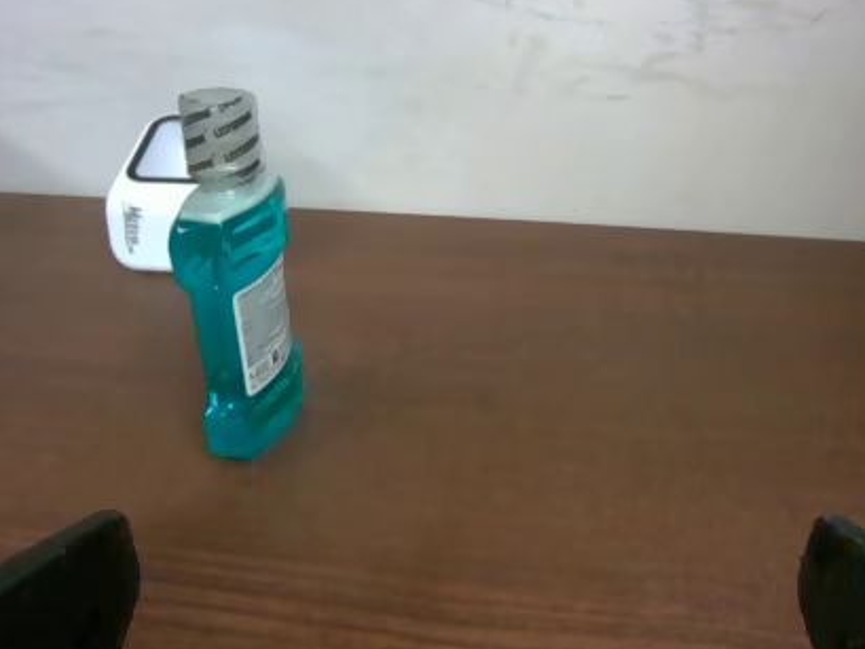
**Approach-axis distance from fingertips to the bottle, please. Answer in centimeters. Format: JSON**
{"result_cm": 20.0}

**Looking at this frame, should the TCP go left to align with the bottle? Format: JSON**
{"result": true}

